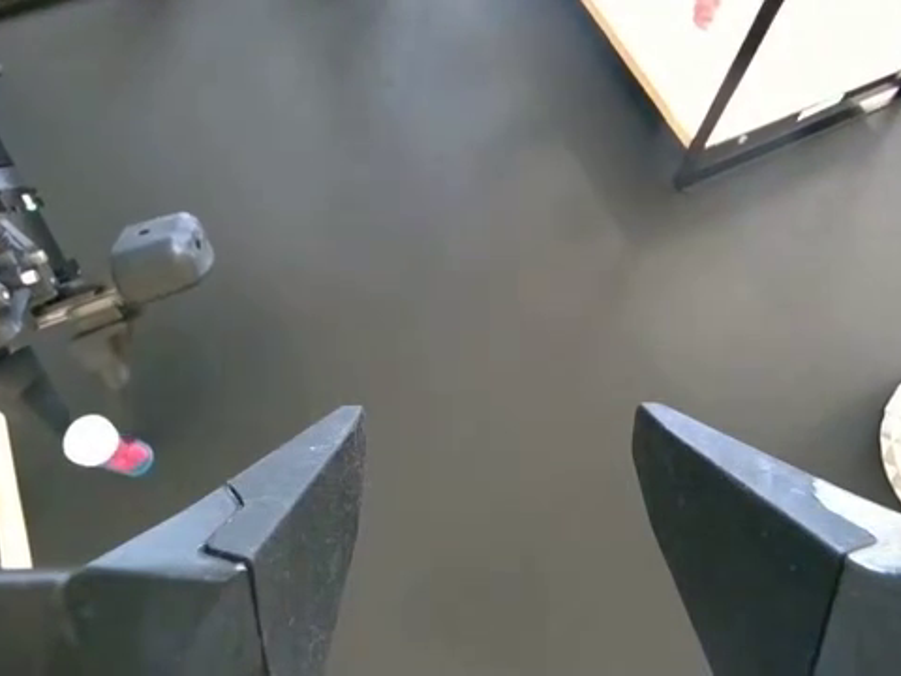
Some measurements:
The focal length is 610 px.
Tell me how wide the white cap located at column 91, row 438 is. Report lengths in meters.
Approximately 0.03 m.
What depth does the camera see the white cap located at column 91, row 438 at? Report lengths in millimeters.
Maybe 331 mm.
